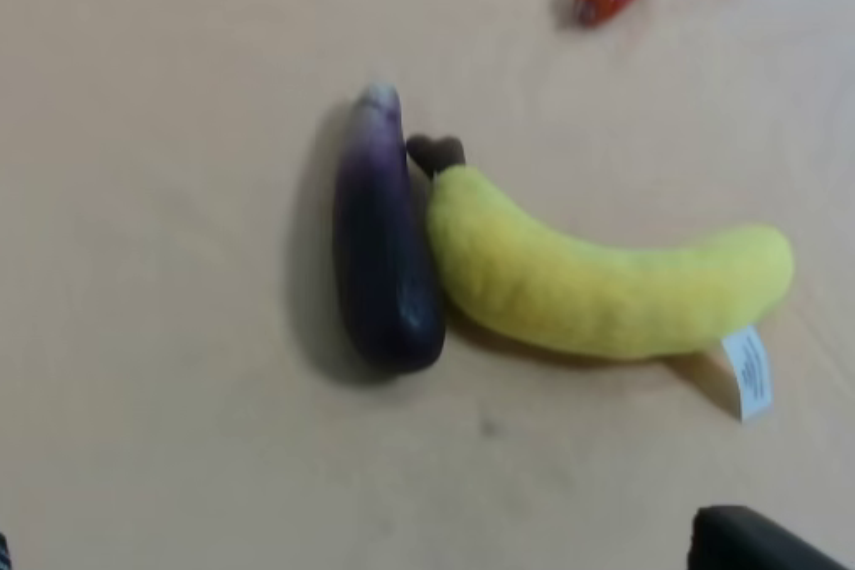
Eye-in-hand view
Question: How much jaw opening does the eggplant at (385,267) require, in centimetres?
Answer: The eggplant at (385,267): about 3.9 centimetres.

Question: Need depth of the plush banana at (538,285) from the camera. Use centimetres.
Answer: Depth: 42.3 centimetres.

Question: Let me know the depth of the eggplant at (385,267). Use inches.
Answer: About 16.7 inches from the camera.

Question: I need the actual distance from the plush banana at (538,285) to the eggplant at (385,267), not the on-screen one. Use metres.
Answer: Just about 0.063 metres.

